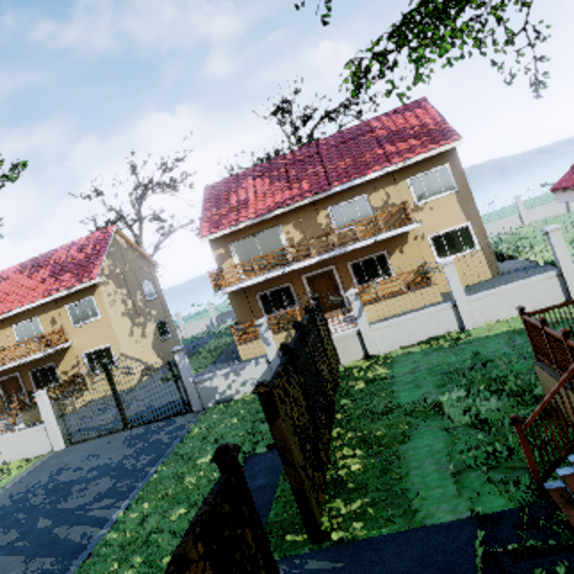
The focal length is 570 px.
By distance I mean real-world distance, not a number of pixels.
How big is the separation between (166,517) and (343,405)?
229 inches

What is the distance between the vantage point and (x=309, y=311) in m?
17.6

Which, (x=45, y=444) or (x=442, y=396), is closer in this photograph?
(x=442, y=396)

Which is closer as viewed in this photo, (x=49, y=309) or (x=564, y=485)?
(x=564, y=485)

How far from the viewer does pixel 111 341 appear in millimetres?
32258

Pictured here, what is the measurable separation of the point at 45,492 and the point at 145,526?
22.2 feet

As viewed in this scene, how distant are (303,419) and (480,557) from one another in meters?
4.13

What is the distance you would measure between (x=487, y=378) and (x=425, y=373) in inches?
100

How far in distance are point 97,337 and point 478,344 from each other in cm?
2220

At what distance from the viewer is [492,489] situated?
30.3 feet

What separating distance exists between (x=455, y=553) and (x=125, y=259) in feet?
107

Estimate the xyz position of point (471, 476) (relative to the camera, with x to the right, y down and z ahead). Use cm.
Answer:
(279, 301, 979)

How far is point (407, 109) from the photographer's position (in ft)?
110

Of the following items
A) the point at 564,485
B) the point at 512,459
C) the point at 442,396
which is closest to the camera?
the point at 564,485

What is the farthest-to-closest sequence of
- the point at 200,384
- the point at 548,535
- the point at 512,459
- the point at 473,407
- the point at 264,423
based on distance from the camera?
the point at 200,384
the point at 264,423
the point at 473,407
the point at 512,459
the point at 548,535

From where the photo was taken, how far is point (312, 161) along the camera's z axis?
3271 cm

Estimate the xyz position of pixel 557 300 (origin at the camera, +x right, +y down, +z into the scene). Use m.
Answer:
(8.13, 0.42, 19.77)

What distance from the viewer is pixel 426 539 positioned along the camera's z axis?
837 centimetres

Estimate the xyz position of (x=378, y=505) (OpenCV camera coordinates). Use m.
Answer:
(1.38, 3.54, 9.73)

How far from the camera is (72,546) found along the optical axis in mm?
12093

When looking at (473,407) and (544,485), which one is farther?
(473,407)

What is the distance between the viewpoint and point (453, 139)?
93.7ft

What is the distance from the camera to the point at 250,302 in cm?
3112
